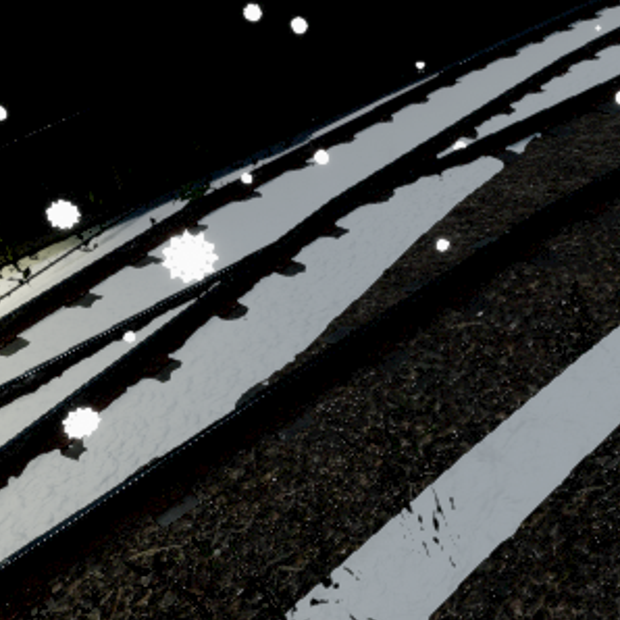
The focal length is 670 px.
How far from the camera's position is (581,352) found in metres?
3.83

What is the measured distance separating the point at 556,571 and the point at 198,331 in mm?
3355

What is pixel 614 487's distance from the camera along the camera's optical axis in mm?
2875

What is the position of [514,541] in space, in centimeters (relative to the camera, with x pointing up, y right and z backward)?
(-104, 93, -290)

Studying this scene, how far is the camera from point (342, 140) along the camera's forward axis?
356 inches

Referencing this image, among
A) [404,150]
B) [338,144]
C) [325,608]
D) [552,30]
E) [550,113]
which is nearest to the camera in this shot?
[325,608]

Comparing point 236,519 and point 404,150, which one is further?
point 404,150

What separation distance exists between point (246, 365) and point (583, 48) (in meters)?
7.65

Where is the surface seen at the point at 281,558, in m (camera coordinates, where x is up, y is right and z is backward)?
(-1.18, -0.10, -3.33)

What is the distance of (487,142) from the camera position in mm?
6977

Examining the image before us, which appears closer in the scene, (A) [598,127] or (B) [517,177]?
(B) [517,177]

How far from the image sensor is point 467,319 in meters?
4.38

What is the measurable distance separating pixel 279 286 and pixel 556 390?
2.61m

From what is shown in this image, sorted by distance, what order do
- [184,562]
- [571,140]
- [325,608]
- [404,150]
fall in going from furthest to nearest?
[404,150] > [571,140] > [184,562] > [325,608]

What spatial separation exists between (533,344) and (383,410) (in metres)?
1.03

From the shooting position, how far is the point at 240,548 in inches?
136

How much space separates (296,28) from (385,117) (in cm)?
503

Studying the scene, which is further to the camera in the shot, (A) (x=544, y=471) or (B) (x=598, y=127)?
(B) (x=598, y=127)

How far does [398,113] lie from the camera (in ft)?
31.8

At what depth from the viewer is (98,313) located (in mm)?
6451

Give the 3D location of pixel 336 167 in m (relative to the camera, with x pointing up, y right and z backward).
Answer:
(1.75, 0.36, -8.14)

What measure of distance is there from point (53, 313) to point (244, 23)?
6.66 meters

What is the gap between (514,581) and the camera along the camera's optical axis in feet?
8.89
